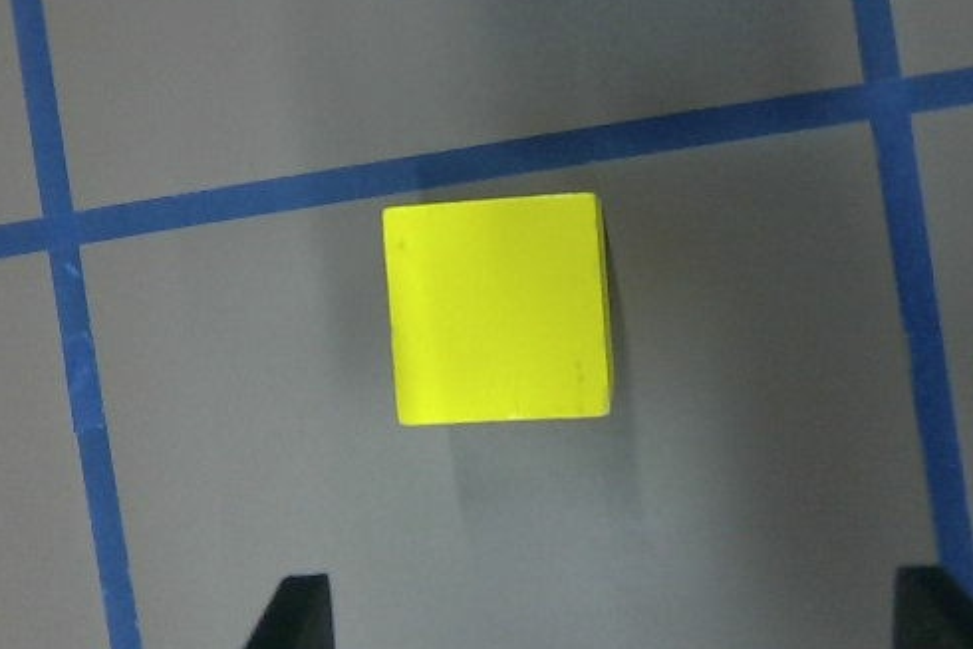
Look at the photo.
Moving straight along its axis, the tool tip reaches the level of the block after 5.4 cm.
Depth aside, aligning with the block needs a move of 2.2 cm to the left and 4.8 cm up.
